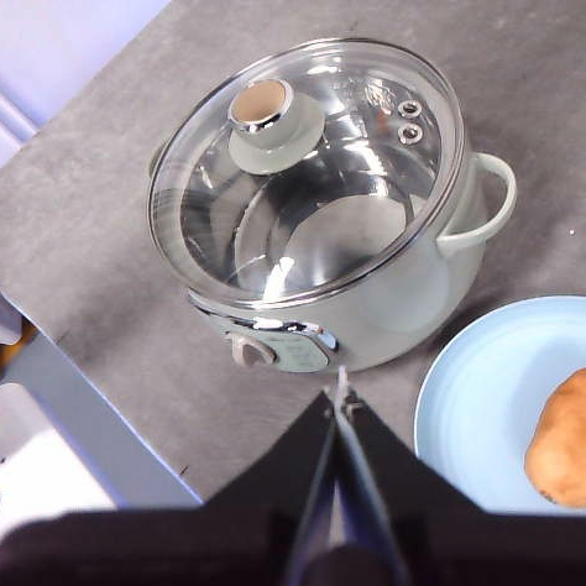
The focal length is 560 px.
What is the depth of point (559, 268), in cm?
44.5
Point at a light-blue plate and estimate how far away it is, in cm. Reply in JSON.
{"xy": [490, 383], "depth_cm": 41.4}
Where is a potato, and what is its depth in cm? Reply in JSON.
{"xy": [582, 448], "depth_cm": 32.8}
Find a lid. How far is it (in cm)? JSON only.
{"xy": [357, 145], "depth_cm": 48.8}
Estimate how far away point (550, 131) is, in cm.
50.8
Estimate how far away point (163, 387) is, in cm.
51.3
